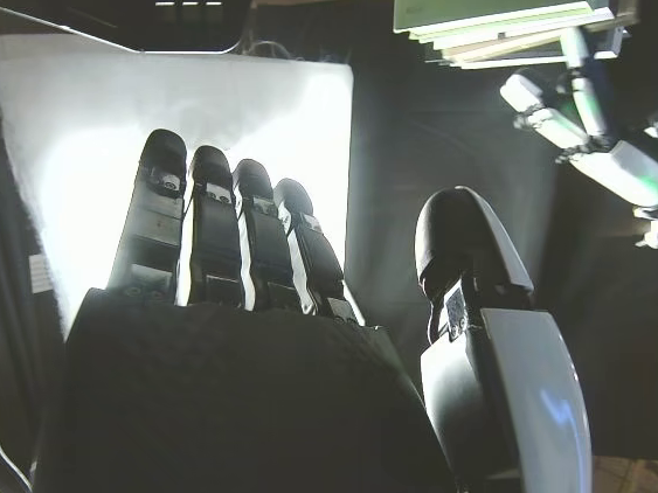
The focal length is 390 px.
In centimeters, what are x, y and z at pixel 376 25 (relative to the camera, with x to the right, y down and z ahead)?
(9.9, -45.5, 82.7)

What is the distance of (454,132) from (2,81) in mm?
787

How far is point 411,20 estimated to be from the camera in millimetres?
326

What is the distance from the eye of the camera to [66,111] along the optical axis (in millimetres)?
432

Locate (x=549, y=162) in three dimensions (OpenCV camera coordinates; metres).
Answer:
(0.507, -0.192, 0.883)

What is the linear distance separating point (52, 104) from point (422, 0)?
385 millimetres

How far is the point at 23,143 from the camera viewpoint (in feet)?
1.408

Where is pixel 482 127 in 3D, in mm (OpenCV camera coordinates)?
(345, -266, 881)

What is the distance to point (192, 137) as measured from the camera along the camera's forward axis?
524 mm

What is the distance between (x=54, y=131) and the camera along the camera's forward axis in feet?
1.421

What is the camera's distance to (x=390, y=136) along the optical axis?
911 millimetres

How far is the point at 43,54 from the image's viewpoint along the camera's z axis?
1.354 ft

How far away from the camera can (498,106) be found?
0.861 metres

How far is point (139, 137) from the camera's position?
481 millimetres
